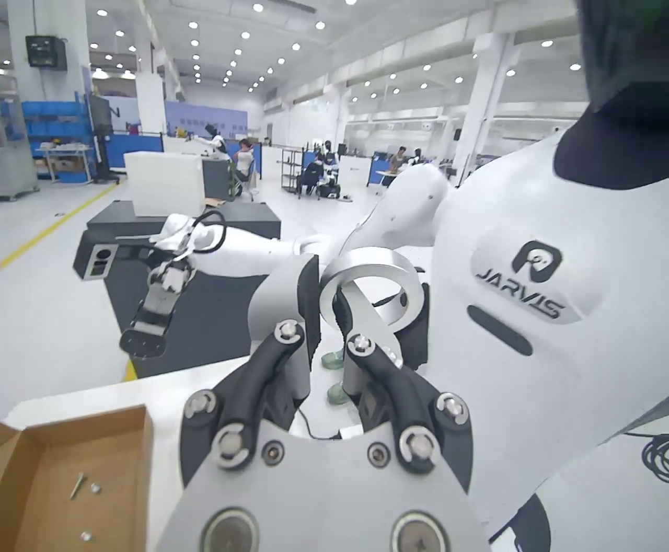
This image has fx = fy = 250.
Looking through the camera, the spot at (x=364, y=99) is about 6.8 m away.
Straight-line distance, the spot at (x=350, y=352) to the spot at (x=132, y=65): 8.8 m.
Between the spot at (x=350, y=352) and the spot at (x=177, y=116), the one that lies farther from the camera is the spot at (x=177, y=116).
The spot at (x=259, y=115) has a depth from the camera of 6.6 m.
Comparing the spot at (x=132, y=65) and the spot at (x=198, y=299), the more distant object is the spot at (x=132, y=65).
